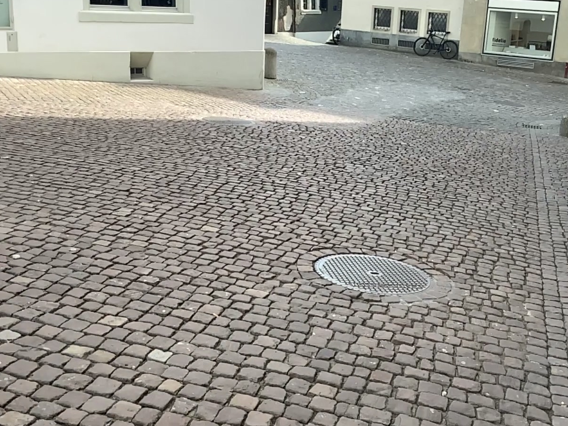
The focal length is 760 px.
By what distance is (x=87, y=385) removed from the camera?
2.92m

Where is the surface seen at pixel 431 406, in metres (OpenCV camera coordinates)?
(0.59, 0.77, 3.02)

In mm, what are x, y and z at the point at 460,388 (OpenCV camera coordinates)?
(745, 744, 3194)

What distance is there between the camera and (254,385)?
303cm

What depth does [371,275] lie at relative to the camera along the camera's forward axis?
4.43 meters

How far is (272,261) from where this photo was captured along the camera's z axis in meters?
4.51

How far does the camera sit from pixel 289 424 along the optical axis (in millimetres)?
2776

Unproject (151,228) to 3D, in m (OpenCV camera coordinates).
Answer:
(-0.84, 0.10, 4.86)

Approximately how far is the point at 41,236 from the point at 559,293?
3.11 metres

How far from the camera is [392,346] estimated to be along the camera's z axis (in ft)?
11.6

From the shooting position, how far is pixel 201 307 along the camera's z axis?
3.74m

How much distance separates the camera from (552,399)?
320 centimetres

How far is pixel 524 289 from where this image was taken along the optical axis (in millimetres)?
4546
